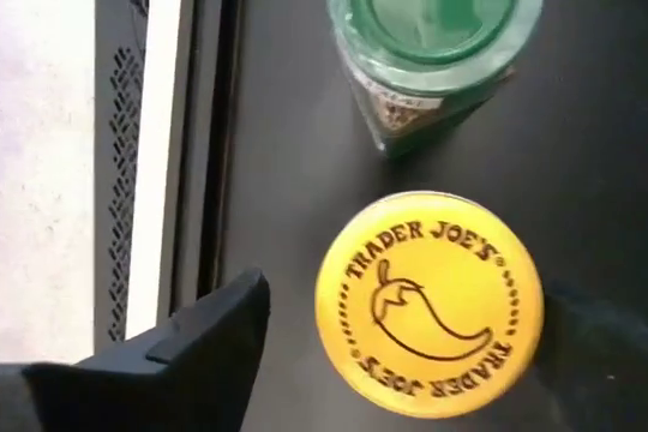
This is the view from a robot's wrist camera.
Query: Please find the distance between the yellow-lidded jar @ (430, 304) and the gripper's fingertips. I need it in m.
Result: roughly 0.035 m
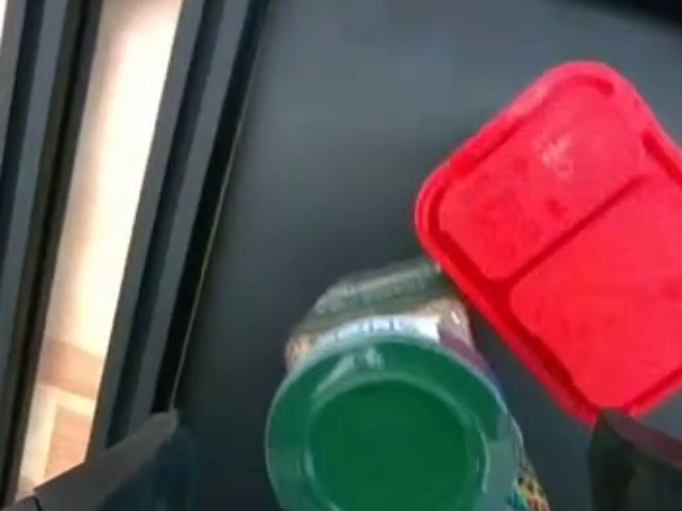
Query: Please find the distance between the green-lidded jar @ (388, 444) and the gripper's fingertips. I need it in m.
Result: roughly 0.001 m
